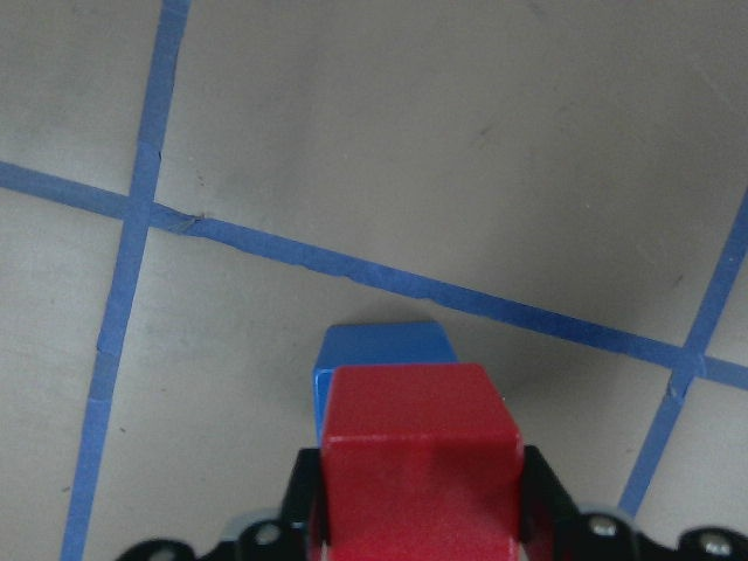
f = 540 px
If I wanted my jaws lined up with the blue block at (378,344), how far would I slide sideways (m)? Left 0.011 m.
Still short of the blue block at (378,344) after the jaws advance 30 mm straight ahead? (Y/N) Y.
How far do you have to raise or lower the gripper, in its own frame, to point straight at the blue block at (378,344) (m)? Up 0.029 m.
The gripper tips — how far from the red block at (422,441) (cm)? ~3.1 cm.
